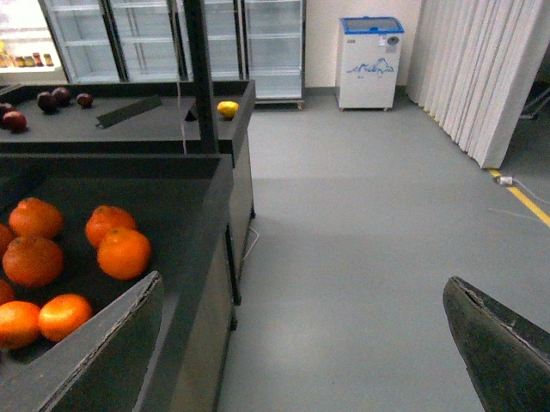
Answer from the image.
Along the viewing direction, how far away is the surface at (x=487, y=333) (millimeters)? 81 mm.
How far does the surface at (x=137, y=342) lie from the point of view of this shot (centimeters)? 8.3 cm.
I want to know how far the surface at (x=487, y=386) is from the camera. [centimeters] 8.2 cm.
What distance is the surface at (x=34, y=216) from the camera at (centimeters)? 73.3 cm.
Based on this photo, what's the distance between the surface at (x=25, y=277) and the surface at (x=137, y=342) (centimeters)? 67.5 cm.
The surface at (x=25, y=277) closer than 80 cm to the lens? Yes.
